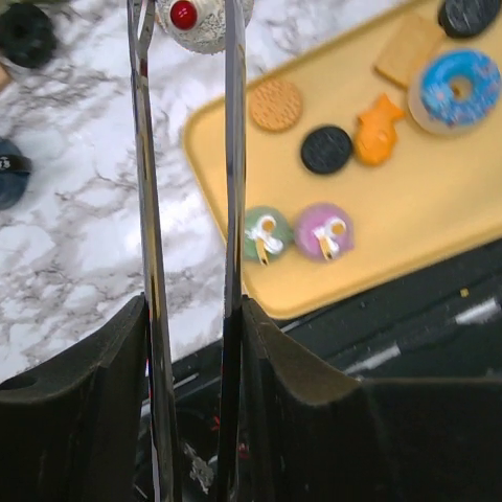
### Working up from the photo's lower edge, would the round tan biscuit be met sooner than the purple cupcake?
No.

### If the robot must leave behind whichever item appears nearer the top of the photo, which of the round tan biscuit or the purple cupcake does it take?
The purple cupcake.

